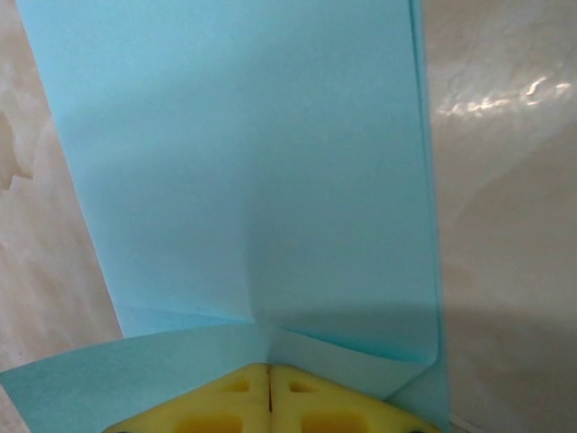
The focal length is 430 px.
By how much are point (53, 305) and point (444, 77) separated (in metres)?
0.168

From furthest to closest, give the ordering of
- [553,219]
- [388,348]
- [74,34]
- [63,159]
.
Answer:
[63,159] → [74,34] → [388,348] → [553,219]

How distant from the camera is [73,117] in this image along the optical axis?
0.368ft

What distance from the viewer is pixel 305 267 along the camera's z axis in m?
0.078

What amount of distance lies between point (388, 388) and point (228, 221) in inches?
1.69

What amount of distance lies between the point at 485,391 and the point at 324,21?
5.9cm

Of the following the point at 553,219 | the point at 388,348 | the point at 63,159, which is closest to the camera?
the point at 553,219

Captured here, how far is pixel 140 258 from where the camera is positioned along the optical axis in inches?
4.45

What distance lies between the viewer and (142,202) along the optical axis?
0.341 ft

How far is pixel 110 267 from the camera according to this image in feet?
0.410

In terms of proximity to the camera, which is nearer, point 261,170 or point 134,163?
point 261,170

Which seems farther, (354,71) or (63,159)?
(63,159)

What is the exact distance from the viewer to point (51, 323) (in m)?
0.173

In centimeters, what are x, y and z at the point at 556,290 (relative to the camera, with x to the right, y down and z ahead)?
(3.3, 0.9, 5.4)

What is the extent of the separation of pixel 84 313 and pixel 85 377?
0.047 meters

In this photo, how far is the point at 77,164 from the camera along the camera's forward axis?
119 millimetres

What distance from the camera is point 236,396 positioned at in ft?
0.243

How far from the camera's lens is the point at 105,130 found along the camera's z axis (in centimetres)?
10.5

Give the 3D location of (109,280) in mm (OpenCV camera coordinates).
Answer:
(-55, 20, 128)

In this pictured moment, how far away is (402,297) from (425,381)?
15 millimetres

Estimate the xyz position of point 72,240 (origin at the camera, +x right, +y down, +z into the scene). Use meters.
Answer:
(-0.070, 0.008, 0.136)

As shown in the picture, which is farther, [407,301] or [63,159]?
[63,159]

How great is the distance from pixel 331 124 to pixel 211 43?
0.028 metres
